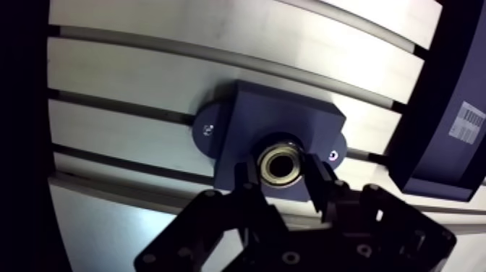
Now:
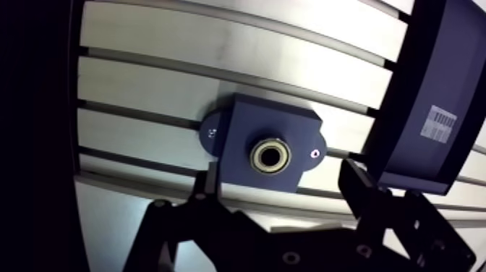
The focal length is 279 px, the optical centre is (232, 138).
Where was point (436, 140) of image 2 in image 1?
[463, 141]
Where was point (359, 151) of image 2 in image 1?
[382, 152]
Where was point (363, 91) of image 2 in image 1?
[390, 82]
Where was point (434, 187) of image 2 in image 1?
[458, 193]
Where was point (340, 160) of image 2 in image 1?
[358, 162]
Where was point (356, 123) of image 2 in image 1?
[380, 119]
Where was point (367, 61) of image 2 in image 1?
[395, 45]
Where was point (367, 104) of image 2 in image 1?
[392, 97]
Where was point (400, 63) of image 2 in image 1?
[433, 50]
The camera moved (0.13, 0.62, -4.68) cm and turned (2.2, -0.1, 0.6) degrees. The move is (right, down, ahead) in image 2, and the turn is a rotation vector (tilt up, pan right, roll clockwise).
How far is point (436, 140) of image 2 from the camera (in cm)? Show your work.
Match in image 1: (463, 141)
Lens distortion: too large to triangulate
Estimated depth ≈ 25.5 cm
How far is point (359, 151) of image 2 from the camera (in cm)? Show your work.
Match in image 1: (382, 152)
Lens distortion: too large to triangulate
Estimated depth ≈ 26.3 cm
